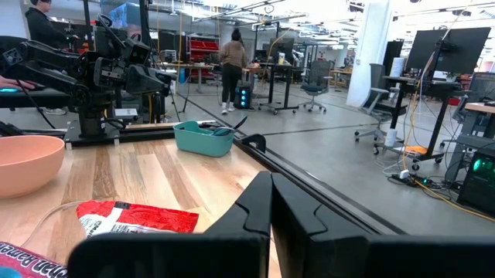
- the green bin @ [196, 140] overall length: 15 cm.
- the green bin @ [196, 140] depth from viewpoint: 64 cm.
